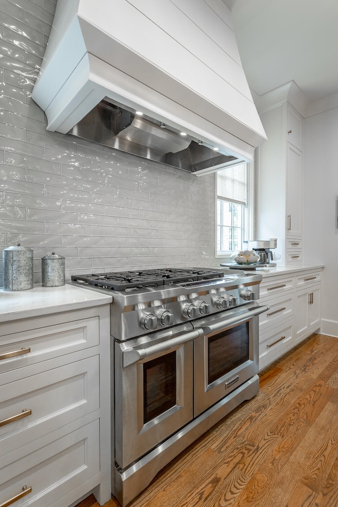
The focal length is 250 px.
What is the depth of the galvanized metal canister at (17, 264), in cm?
120.8
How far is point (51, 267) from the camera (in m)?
1.33
